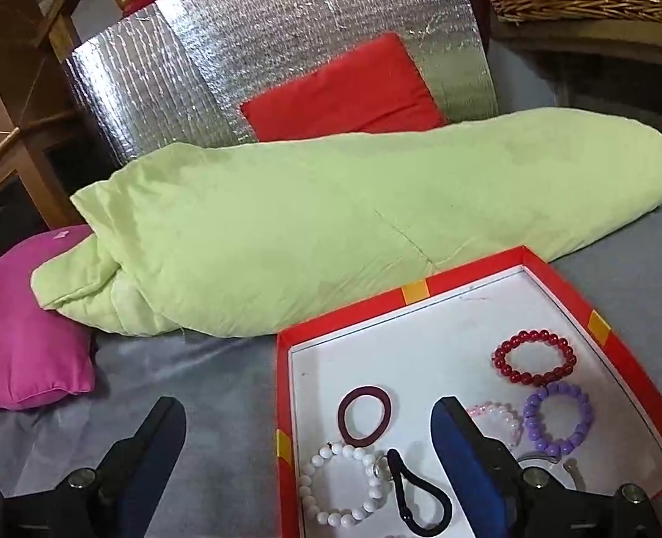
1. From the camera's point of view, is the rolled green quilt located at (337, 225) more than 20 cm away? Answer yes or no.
Yes
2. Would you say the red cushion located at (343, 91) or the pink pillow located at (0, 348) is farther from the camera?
red cushion
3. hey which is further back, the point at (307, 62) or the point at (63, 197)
point at (307, 62)
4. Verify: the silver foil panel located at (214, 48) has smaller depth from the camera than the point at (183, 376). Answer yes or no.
No
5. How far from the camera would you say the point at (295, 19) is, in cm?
73.6
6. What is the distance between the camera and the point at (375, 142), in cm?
41.4
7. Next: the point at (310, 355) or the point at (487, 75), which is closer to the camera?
point at (310, 355)
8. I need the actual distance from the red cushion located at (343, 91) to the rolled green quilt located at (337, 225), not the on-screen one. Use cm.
55.7
